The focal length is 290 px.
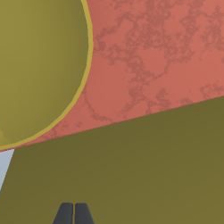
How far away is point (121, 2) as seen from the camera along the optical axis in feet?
0.712

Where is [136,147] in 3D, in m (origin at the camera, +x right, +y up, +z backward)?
(0.053, -0.078, -0.679)

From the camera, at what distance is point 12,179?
0.675 meters

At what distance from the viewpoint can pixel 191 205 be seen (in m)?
0.512

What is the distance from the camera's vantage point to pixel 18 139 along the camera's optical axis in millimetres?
213

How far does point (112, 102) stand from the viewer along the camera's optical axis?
0.837 ft

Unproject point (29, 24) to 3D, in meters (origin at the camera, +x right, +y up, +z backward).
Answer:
(-0.062, 0.066, -0.210)

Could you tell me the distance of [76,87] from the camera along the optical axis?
0.659ft

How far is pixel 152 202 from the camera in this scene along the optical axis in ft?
1.751

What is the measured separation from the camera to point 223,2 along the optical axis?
22.6 cm

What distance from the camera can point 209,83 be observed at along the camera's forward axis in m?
0.257
